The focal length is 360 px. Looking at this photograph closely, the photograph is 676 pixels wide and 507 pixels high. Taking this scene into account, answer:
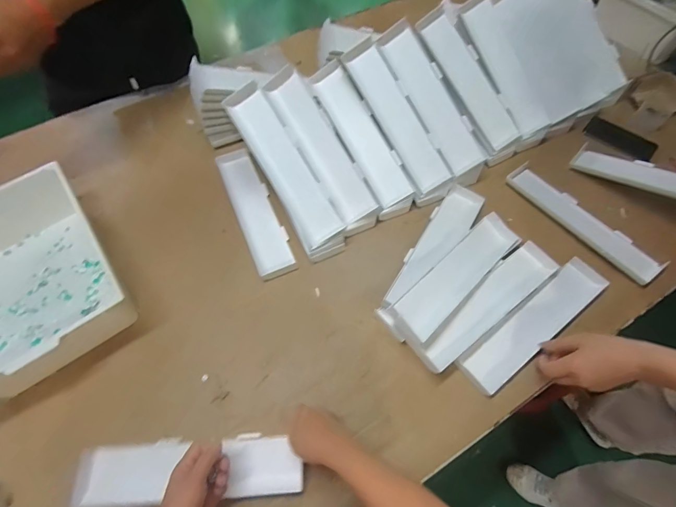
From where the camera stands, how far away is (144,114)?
3.022 ft

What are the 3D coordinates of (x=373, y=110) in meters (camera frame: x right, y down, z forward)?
(0.075, -0.303, 0.762)

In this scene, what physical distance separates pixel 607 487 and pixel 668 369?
59.1cm

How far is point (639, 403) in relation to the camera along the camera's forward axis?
1029 millimetres

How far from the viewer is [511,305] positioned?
0.666 metres

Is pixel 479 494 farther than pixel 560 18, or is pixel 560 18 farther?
pixel 479 494

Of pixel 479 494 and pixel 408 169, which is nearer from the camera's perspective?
pixel 408 169

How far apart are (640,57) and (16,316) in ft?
5.243

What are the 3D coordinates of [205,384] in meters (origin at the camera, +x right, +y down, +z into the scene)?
(-0.223, 0.221, 0.606)

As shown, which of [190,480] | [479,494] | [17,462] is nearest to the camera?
[190,480]

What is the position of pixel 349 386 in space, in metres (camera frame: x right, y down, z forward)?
(0.019, 0.228, 0.615)

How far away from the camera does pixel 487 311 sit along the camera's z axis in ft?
2.164

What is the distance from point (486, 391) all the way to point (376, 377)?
0.177 meters

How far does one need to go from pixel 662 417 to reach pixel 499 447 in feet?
1.465

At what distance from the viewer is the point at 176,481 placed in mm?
458

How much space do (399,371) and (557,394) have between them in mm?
845

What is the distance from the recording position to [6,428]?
588mm

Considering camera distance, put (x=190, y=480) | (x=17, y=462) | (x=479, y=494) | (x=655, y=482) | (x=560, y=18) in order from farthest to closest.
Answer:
(x=479, y=494) > (x=560, y=18) > (x=655, y=482) > (x=17, y=462) > (x=190, y=480)

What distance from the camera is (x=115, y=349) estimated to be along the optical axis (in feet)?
2.072

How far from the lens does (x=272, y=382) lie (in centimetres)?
61.6

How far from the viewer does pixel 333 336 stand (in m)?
0.657

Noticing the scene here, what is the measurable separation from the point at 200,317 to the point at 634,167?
0.946 metres
